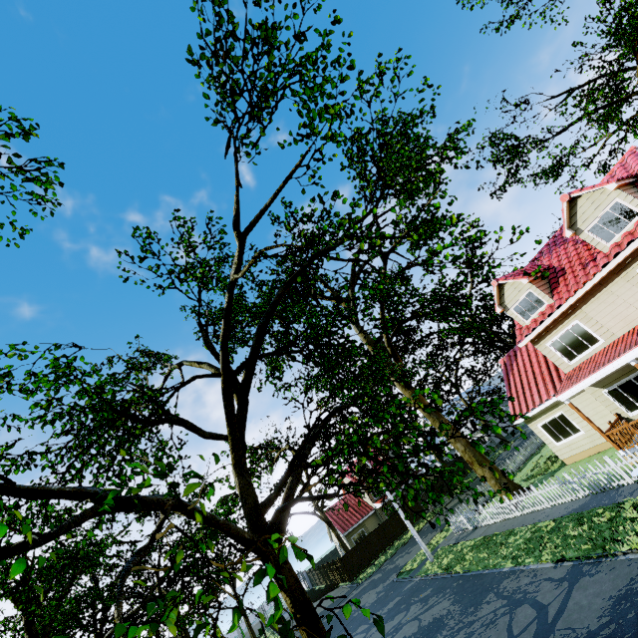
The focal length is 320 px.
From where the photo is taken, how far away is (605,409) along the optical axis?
15.9m

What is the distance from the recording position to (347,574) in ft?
105

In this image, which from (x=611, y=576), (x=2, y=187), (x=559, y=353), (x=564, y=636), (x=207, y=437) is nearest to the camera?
(x=207, y=437)

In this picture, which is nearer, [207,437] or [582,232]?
[207,437]

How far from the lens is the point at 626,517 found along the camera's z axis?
10398 mm

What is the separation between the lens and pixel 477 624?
11.1 meters

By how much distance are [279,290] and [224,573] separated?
20.4 feet

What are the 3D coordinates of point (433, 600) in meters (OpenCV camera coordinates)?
(5.44, 13.42, 15.20)

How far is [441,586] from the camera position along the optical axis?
16031mm

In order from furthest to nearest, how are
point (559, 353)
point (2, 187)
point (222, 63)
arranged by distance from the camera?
point (559, 353) > point (2, 187) > point (222, 63)

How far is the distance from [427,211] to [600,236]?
1350 cm

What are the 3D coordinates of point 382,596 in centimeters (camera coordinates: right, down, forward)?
(417, 1830, 2103)

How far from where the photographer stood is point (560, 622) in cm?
855

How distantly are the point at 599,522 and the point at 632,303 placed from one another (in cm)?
858

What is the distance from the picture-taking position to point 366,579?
2847 centimetres

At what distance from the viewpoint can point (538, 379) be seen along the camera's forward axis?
1862 cm

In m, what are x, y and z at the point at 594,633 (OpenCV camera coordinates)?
(6.51, 7.43, 7.54)

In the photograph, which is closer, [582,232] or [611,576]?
[611,576]

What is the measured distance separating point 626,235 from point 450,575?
17.9 m

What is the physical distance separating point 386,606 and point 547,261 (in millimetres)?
21853

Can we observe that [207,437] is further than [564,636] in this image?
No

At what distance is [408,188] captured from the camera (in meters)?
9.41

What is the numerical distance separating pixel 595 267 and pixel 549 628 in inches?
506
